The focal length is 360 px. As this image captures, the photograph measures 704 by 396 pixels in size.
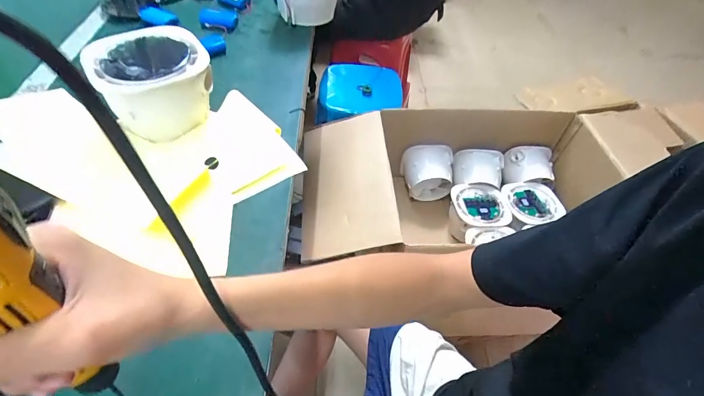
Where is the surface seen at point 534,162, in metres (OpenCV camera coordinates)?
(0.507, -0.099, 1.012)

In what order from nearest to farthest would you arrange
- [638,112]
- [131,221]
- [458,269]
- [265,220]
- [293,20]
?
[458,269] → [265,220] → [131,221] → [293,20] → [638,112]

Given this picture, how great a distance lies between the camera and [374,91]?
1.249 metres

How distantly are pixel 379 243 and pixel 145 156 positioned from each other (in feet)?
1.383

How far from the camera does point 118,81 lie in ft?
1.373

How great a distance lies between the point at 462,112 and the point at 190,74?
27.27 inches

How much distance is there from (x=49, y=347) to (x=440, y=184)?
3.076 feet

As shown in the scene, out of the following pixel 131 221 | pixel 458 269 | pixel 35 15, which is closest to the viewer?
pixel 458 269

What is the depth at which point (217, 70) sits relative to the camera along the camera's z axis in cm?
58.1

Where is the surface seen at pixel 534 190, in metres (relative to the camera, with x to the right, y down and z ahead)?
(0.489, -0.021, 0.977)

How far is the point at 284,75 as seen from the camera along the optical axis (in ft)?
2.020

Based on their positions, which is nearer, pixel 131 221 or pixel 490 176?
pixel 131 221

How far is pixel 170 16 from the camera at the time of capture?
2.135ft

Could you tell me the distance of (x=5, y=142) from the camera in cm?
43.5

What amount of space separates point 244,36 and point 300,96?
0.188 m

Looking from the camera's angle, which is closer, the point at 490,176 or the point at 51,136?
the point at 51,136

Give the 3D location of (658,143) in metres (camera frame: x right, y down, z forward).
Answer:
(1.078, -0.190, 1.281)

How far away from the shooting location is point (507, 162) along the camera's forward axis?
1.002 m

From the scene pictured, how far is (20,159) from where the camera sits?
1.459 feet

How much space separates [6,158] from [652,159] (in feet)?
5.633

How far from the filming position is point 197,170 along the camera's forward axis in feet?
1.818

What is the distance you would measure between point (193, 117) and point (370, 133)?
0.401m

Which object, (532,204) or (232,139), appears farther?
(532,204)
